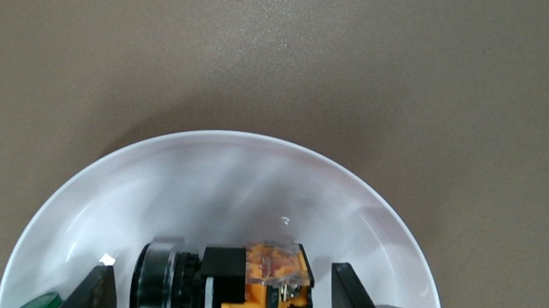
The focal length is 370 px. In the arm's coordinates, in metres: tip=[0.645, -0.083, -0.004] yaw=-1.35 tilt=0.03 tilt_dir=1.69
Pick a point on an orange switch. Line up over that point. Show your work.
Orange switch: pixel (226, 299)
Going straight down, the gripper lands at: (223, 270)
Error right in the picture ~ 0.004 m
Error up in the picture ~ 0.003 m
Picture right, in the arm's axes = (cos(yaw), sin(yaw)) = (cos(-1.35), sin(-1.35)) = (0.219, -0.976)
Picture up, in the arm's axes = (-sin(yaw), cos(yaw)) = (0.976, 0.219)
Move = error right * picture right + error up * picture up = 0.004 * (0.219, -0.976) + 0.003 * (0.976, 0.219) = (0.004, -0.003) m
Goal = tip + move = (0.645, -0.083) + (0.004, -0.003) = (0.649, -0.086) m
Length of the move = sqrt(0.004**2 + (-0.003)**2) = 0.005 m
Lined up before the move (within 0.02 m)? 0.005 < 0.02, so yes
